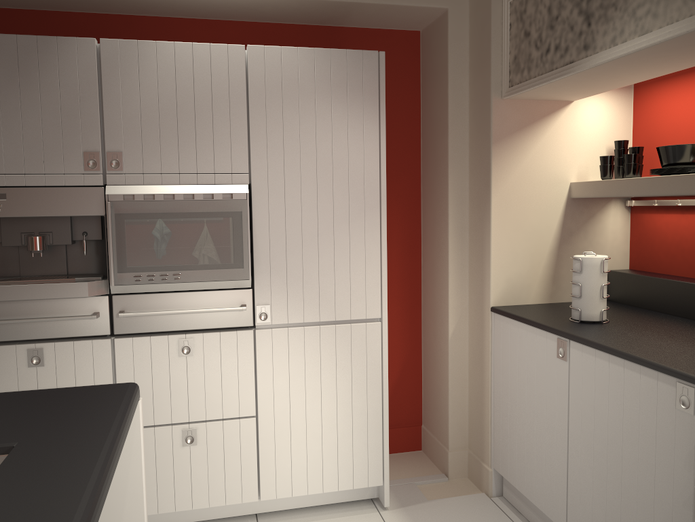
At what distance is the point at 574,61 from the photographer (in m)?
2.47

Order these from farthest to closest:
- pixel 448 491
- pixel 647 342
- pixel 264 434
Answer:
1. pixel 448 491
2. pixel 264 434
3. pixel 647 342

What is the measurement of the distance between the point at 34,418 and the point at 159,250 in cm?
125

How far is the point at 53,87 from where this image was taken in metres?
2.54

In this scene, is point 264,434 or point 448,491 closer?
point 264,434

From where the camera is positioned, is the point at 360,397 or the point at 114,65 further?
the point at 360,397

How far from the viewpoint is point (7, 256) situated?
9.01 feet

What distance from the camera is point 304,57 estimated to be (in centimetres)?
277

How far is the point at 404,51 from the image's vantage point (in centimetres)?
363

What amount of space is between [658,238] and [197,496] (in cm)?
261

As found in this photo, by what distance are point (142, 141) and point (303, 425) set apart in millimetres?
1509

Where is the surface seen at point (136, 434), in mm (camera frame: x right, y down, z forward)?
(-623, 523, 1780)

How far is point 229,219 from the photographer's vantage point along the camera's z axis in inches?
107

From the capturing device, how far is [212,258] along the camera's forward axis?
2.72 m

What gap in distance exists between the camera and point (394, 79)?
3.63 metres

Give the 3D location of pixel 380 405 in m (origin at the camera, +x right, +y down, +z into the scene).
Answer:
(0.16, 0.73, 2.99)

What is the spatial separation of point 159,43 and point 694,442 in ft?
8.28

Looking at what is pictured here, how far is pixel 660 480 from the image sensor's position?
1.99 m

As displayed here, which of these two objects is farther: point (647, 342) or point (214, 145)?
point (214, 145)

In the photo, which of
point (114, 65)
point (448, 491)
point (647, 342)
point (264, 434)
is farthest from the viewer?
point (448, 491)

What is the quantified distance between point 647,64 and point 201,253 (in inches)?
78.5

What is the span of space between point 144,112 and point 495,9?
1.77 metres

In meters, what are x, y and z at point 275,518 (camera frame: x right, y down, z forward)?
(-0.36, 1.30, 3.00)
